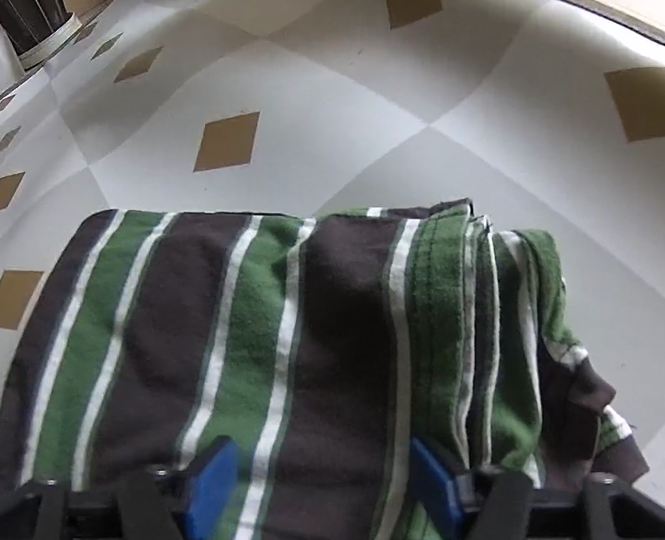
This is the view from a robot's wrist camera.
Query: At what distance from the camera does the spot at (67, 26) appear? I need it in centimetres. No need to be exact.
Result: 134 centimetres.
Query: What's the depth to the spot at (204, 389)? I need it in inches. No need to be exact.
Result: 8 inches.
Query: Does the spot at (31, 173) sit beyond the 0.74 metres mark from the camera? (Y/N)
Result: N.
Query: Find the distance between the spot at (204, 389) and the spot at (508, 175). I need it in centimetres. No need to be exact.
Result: 17 centimetres.
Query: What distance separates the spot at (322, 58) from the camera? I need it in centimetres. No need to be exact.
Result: 33 centimetres.
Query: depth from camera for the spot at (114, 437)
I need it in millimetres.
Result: 181 millimetres.
